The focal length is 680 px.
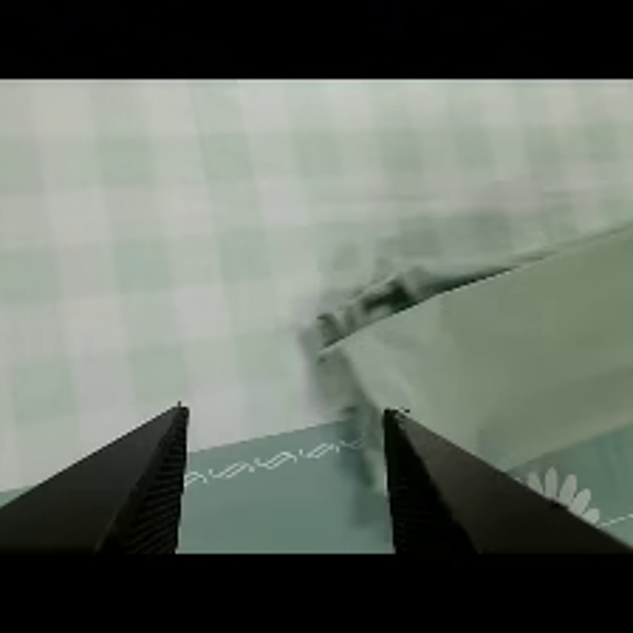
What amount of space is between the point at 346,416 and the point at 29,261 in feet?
0.833

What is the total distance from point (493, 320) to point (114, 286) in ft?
1.013

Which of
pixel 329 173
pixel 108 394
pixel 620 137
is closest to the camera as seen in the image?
pixel 108 394

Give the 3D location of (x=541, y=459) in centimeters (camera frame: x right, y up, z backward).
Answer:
(20.9, -11.2, -57.7)

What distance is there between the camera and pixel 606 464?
0.600 meters

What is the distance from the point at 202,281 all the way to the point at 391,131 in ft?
0.717

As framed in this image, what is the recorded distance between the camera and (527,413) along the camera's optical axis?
1.891 ft

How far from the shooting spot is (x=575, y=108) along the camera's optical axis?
0.664 meters

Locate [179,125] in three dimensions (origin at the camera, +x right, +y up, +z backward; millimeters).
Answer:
(-87, 153, -513)

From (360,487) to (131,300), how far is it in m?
0.219

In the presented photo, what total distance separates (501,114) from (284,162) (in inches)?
9.04

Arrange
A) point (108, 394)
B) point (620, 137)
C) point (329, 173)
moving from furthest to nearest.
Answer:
1. point (620, 137)
2. point (329, 173)
3. point (108, 394)

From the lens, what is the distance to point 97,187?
1.582 ft

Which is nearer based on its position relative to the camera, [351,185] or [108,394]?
[108,394]

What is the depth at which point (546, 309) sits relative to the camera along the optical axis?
58.5 cm

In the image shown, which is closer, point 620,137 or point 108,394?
point 108,394

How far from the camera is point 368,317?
541mm

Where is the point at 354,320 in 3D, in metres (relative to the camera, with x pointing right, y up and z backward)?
(0.047, 0.005, -0.536)

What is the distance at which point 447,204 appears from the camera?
589 millimetres

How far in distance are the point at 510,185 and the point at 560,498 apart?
28.0 cm

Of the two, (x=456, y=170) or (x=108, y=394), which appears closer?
(x=108, y=394)

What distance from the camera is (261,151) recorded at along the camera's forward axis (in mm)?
534

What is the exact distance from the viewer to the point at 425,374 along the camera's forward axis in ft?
1.808
